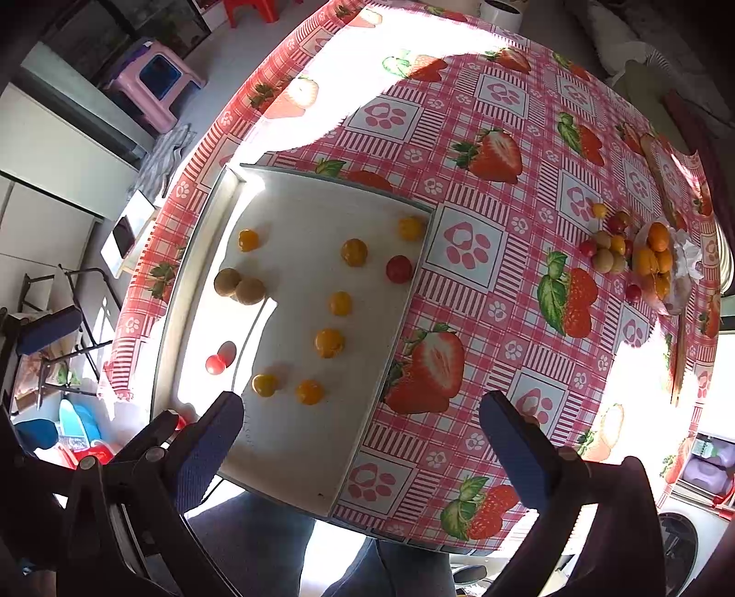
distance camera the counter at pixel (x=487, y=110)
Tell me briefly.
The distance from the camera to the counter at pixel (x=487, y=110) is 254 millimeters.
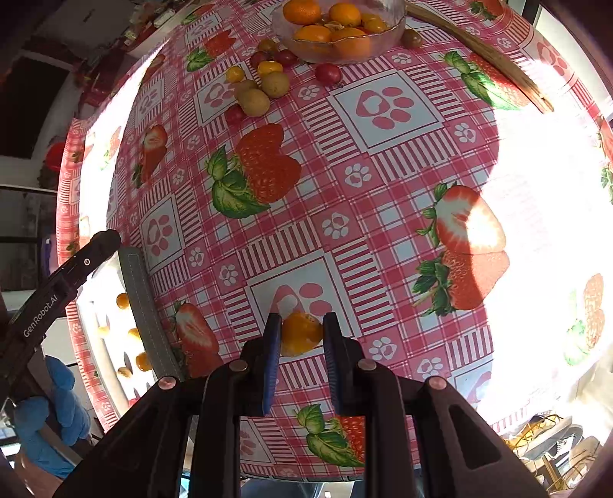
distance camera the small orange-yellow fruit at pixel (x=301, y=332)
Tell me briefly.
The distance from the camera to the small orange-yellow fruit at pixel (x=301, y=332) is 122 millimeters.
